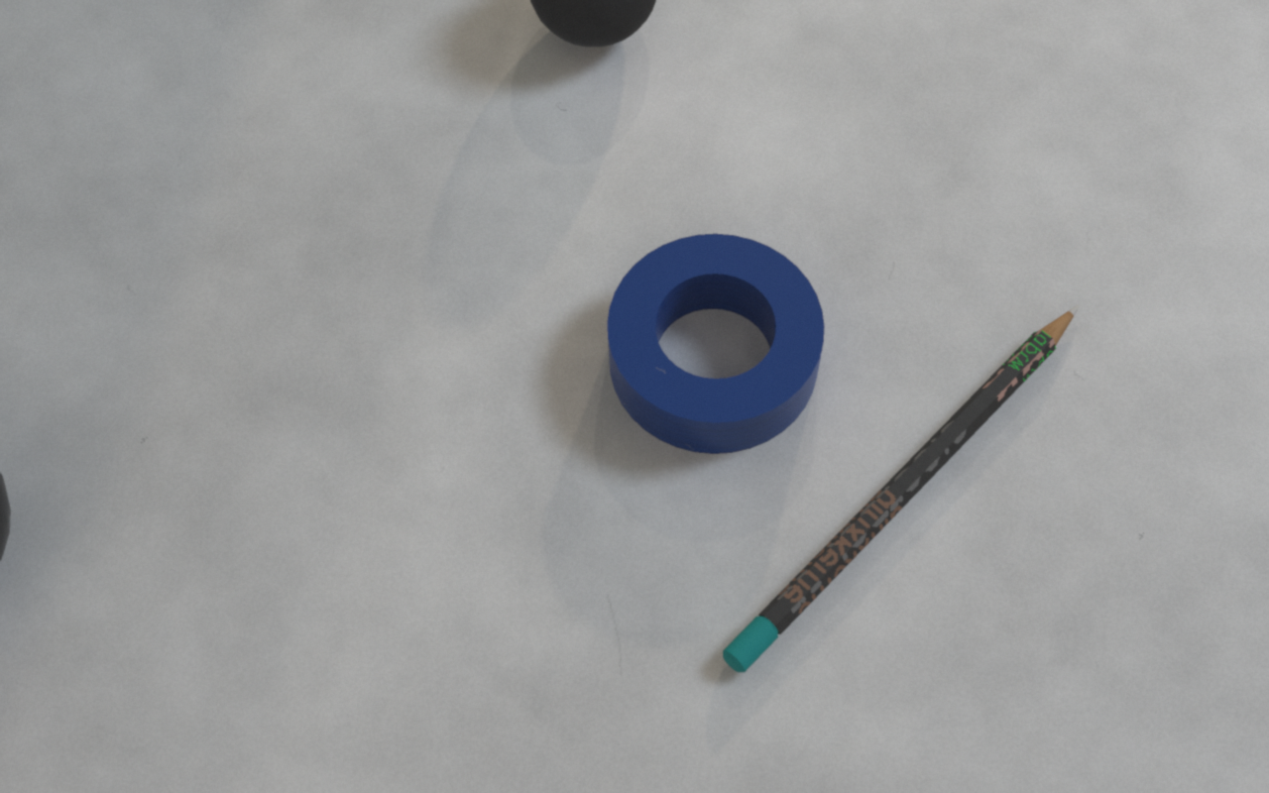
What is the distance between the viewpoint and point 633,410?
1.397 ft

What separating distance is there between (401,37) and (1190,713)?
0.299 m

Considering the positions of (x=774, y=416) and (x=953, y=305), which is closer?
(x=774, y=416)

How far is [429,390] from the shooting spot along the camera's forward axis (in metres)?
0.436

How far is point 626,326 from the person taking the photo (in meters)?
0.422

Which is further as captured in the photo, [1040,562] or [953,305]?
[953,305]

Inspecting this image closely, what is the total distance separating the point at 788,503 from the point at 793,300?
54 mm

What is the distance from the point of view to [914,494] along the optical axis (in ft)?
1.361

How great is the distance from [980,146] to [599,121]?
11.3 cm

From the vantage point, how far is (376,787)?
38.6 cm

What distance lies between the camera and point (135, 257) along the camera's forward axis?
1.498 feet

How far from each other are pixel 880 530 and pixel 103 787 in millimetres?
203

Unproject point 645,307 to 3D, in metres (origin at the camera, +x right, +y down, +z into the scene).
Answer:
(0.003, -0.024, 0.425)

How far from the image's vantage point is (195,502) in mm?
421

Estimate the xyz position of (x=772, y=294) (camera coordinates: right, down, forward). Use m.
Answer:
(0.037, -0.027, 0.426)

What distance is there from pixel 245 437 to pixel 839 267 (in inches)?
6.75

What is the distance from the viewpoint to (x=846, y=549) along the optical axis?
0.405m

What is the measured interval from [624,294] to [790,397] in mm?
53

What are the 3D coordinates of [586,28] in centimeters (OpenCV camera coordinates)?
(-1.4, -10.8, 46.5)

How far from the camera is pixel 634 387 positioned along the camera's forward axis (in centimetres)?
41.4
